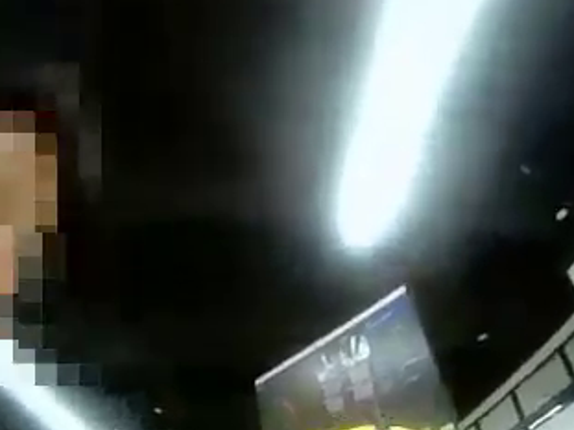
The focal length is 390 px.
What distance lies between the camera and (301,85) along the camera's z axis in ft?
5.846

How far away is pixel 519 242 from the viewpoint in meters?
2.389

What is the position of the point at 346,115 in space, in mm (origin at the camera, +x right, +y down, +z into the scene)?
(276, -493, 1873)

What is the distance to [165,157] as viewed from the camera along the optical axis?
2027 millimetres

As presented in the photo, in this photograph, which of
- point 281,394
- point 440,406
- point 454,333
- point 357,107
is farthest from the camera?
point 454,333

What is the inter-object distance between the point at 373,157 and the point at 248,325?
64.96 inches

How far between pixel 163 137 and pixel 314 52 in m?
0.870

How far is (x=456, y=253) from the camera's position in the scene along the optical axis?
2.454 meters

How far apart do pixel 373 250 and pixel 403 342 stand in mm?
1670

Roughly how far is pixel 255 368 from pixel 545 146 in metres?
2.805

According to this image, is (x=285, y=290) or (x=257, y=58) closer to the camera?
(x=257, y=58)

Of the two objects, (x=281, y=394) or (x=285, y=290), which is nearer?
(x=281, y=394)

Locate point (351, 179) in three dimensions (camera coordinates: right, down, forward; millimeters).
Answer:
(319, -175, 1933)

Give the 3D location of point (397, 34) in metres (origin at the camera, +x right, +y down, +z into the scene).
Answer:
(0.415, -0.755, 1.444)

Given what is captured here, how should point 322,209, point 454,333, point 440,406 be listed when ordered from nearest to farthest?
point 440,406
point 322,209
point 454,333

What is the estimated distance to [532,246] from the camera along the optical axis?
240.5cm

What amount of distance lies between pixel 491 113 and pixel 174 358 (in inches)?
117.98

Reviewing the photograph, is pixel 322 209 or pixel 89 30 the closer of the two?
pixel 89 30

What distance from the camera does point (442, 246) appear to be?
2.419 m

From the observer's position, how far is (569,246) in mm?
2392

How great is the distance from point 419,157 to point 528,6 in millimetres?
1019

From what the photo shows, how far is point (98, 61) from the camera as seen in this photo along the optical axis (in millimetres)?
1676

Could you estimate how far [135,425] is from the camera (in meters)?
3.950
